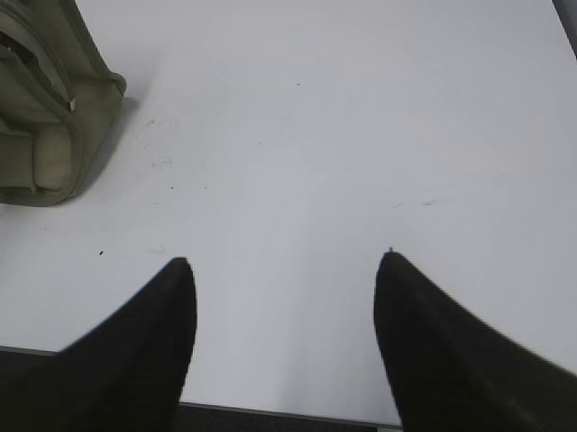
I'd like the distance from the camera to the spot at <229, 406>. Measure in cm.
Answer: about 28.8 cm
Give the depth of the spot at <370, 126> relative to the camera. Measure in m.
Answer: about 0.422 m
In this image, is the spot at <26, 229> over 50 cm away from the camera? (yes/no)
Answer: no
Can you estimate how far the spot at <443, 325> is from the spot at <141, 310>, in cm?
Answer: about 5.9 cm
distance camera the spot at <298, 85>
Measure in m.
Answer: about 0.454 m
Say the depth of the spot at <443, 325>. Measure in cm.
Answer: about 8.3 cm
